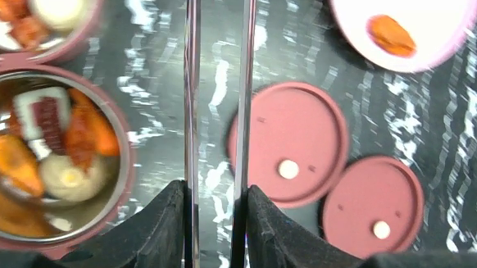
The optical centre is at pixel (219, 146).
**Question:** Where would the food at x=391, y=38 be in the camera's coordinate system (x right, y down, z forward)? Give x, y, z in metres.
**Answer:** 0.198, -0.125, 0.407

